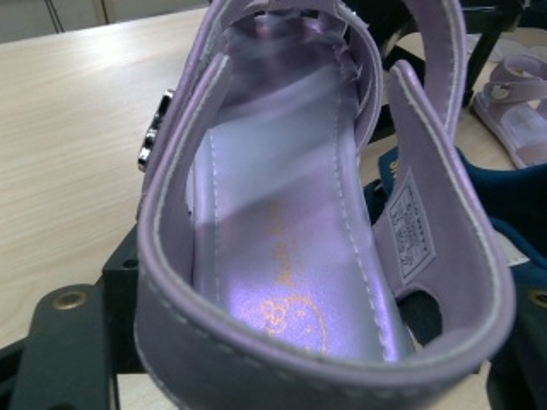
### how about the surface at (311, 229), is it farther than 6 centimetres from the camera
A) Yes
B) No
A

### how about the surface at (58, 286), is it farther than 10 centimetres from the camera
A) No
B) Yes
B

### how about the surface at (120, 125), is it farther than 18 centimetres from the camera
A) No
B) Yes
B

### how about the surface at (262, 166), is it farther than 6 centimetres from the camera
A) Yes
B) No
A

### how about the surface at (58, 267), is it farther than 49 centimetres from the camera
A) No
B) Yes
A

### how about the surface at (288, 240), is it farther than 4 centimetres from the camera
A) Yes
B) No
A

